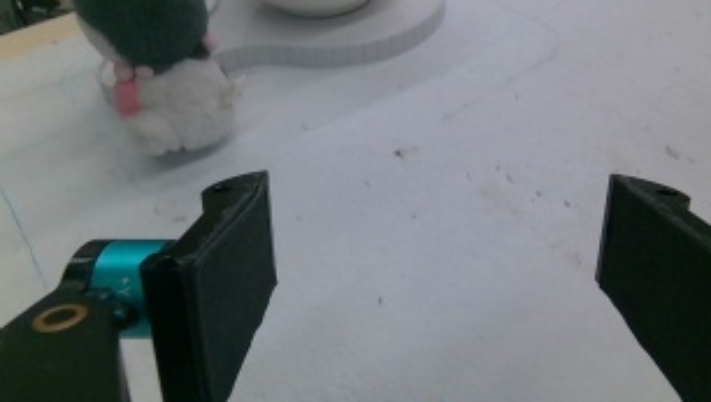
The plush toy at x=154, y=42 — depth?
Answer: 24 cm
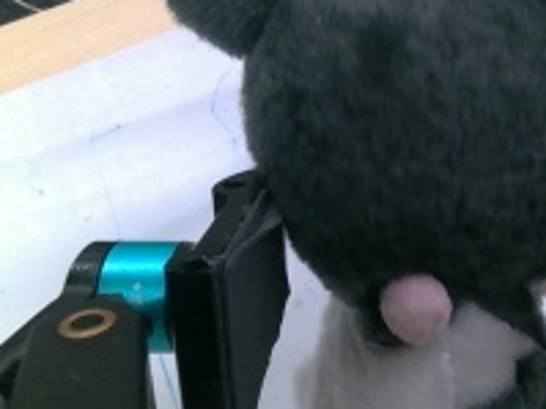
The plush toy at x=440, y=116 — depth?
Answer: 8 cm
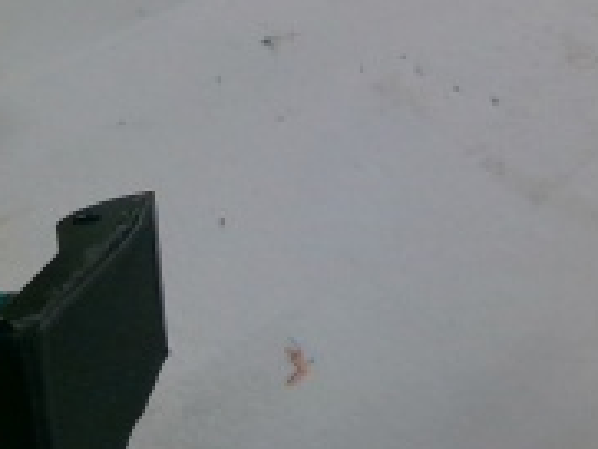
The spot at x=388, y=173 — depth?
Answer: 23 cm
